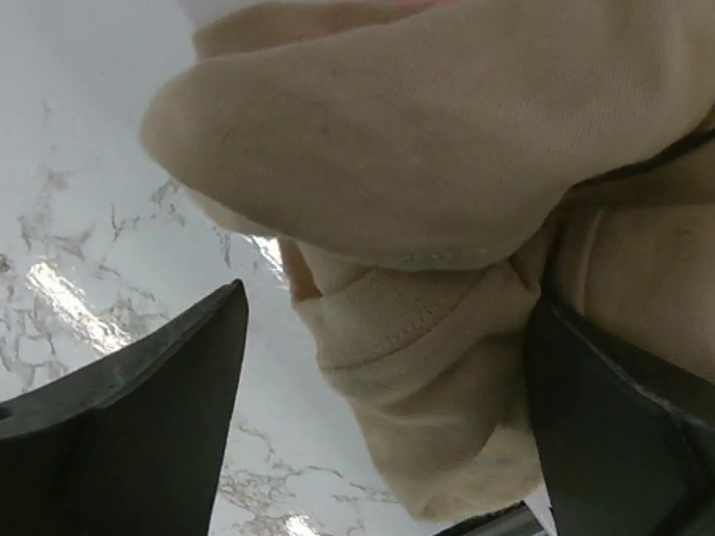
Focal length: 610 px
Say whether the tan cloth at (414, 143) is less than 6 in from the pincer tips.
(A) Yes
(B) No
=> A
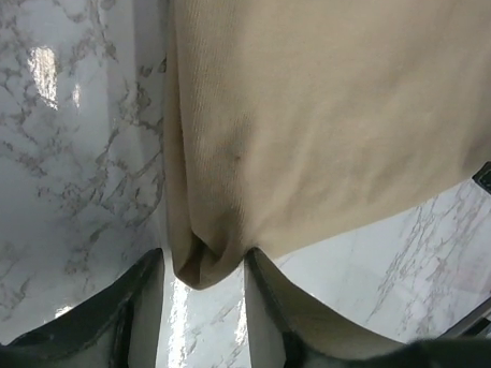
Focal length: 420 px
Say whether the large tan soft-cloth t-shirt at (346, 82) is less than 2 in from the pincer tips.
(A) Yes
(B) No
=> B
